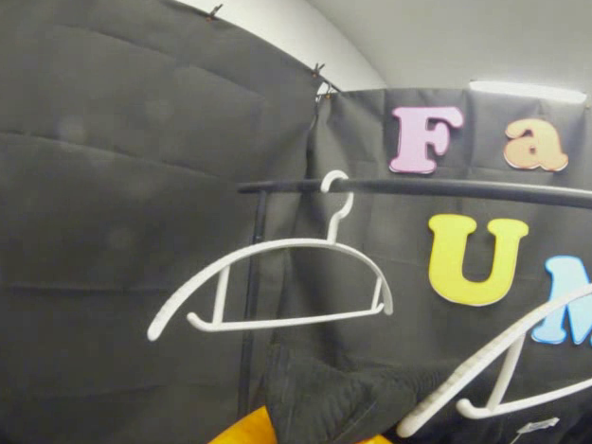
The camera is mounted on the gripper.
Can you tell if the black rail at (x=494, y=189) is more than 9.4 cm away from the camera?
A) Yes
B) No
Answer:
A)
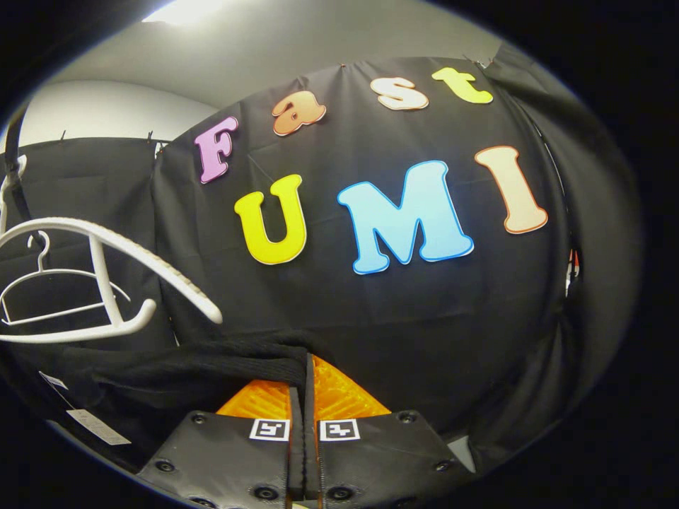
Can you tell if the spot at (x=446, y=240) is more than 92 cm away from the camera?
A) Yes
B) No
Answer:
B)
